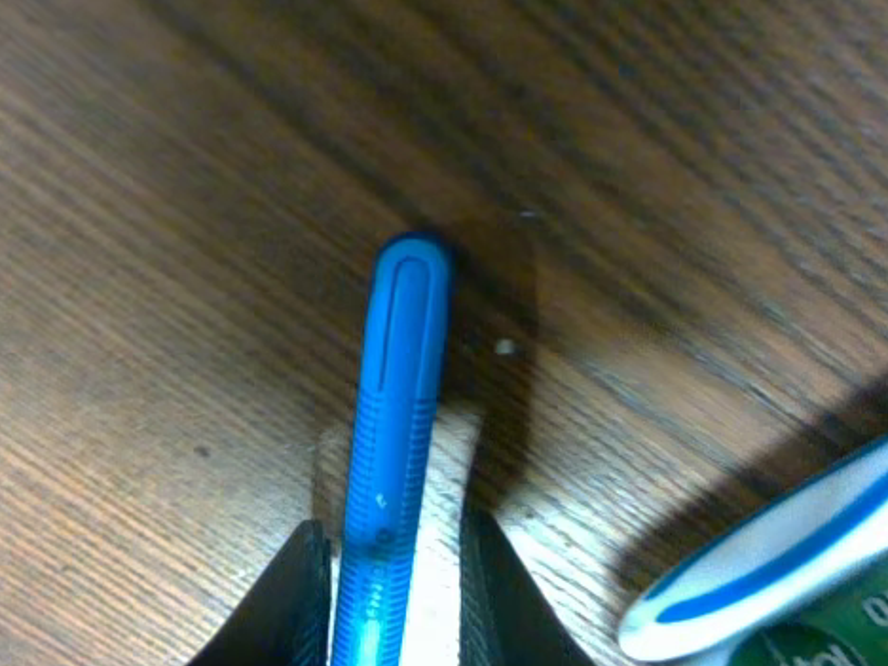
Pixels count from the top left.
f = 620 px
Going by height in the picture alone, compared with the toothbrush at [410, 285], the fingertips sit lower.
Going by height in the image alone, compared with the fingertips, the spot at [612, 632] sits lower.
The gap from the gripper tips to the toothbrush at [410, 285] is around 0.043 m.
